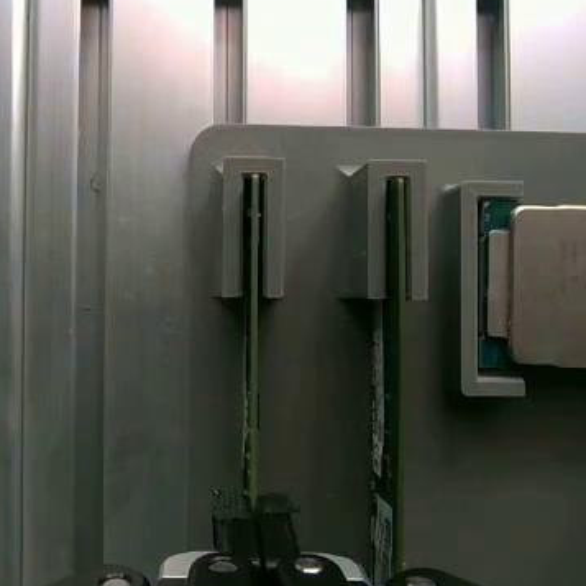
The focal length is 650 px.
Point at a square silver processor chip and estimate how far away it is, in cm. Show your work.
Location: (576, 255)
Edge pixels: (579, 207), (579, 366)
Size in pixels = 366 - 207 = 159 px
Real size ≈ 4.2 cm
Distance = focal length · real size / size in pixels = 650 · 4.2 / 159 = 17.2 cm
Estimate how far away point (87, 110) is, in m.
0.191
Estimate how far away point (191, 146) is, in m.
0.189
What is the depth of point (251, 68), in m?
0.191
